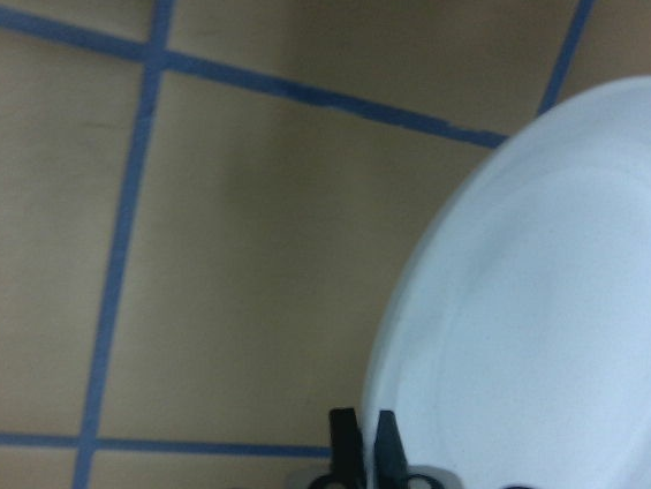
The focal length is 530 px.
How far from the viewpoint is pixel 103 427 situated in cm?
33.7

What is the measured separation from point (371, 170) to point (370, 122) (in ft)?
0.092

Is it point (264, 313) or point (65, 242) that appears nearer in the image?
point (65, 242)

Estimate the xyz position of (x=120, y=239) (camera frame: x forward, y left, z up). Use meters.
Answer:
(0.302, 0.116, 0.003)

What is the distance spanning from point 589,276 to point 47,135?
26.0cm

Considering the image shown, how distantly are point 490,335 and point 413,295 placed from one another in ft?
0.124

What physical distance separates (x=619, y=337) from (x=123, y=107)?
9.94 inches

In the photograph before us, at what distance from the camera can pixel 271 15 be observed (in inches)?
11.13

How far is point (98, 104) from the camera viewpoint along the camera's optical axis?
10.89 inches

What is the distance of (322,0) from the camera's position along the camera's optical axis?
0.940ft

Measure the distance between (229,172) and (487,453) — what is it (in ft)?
0.648

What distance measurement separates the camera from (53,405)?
0.324 meters

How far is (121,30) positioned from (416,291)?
206mm

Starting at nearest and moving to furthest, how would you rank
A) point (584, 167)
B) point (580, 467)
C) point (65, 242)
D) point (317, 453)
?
point (584, 167) < point (580, 467) < point (65, 242) < point (317, 453)

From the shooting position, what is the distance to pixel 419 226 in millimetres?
345

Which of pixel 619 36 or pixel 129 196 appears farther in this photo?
pixel 619 36

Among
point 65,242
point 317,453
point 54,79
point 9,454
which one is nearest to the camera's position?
point 54,79

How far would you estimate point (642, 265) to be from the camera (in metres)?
0.189

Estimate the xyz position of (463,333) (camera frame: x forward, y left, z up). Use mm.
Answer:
(180, -47, -30)

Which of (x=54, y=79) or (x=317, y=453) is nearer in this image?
(x=54, y=79)

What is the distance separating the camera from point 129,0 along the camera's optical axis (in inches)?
10.43

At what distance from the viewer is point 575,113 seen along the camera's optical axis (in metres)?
0.158

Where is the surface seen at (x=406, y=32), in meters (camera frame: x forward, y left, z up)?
(0.302, -0.045, 0.119)
